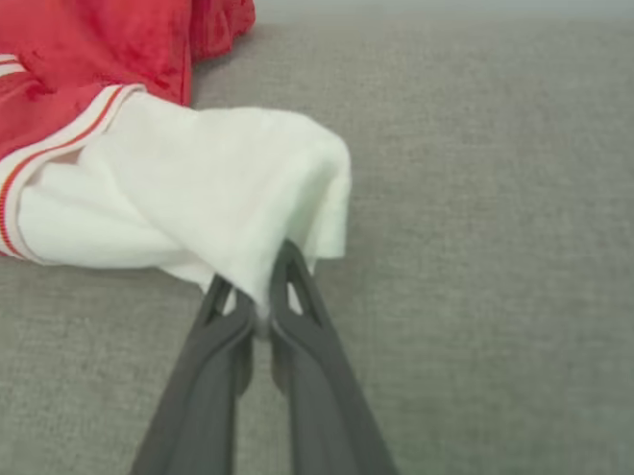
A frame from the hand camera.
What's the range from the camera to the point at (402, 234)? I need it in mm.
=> 164 mm
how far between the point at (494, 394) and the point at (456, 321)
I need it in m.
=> 0.022 m
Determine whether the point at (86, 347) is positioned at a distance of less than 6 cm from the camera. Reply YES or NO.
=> NO
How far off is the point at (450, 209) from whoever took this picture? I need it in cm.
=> 17.0 cm
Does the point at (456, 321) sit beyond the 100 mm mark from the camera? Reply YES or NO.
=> YES
